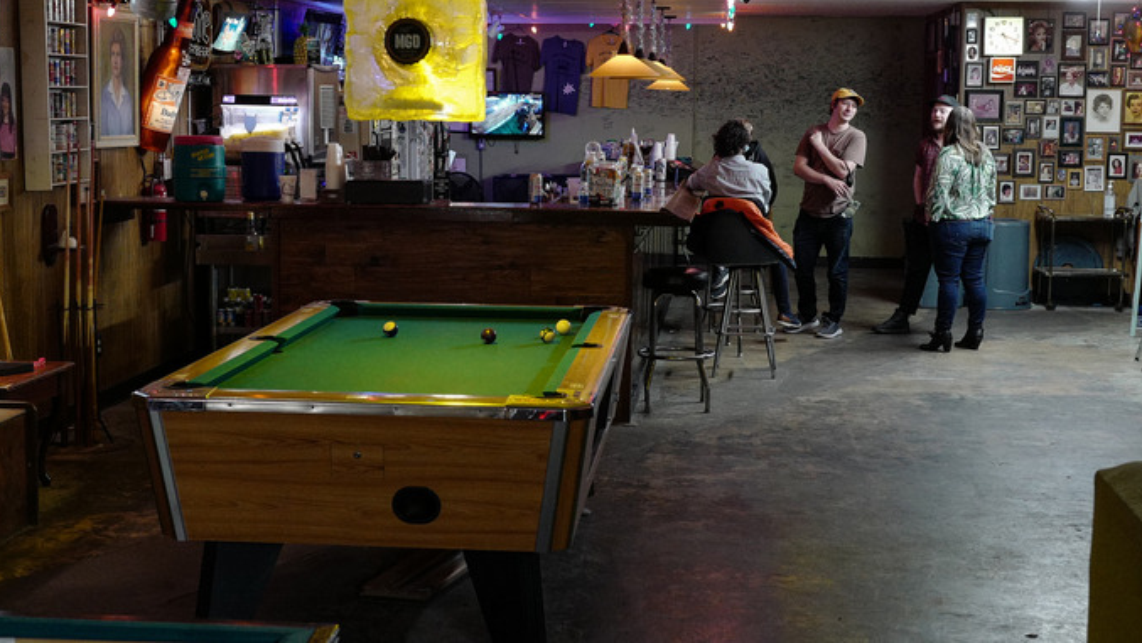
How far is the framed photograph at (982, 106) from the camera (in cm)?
1173.4
